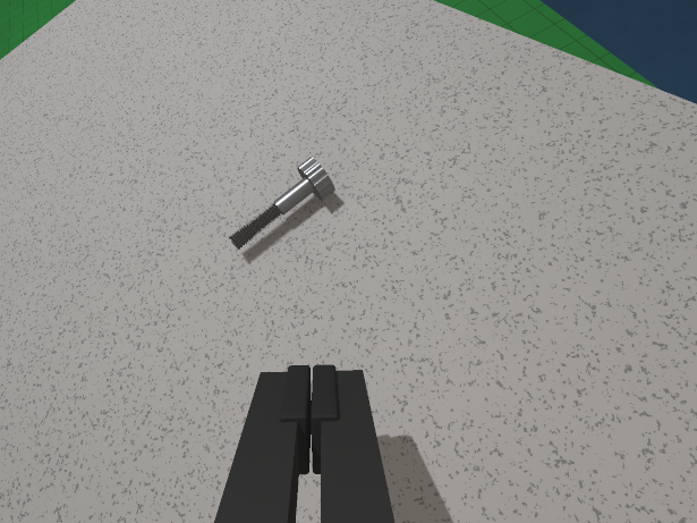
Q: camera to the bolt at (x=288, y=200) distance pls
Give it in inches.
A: It's 6.6 in away.
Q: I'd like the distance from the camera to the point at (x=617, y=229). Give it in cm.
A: It's roughly 14.6 cm from the lens.
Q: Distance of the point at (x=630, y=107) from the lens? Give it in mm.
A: The camera is 167 mm from the point at (x=630, y=107).
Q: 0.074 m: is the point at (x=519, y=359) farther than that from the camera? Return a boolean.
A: True
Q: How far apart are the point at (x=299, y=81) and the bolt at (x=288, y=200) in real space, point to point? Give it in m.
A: Estimated: 0.093 m.
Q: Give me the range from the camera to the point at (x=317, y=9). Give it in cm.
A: Depth: 24.3 cm.
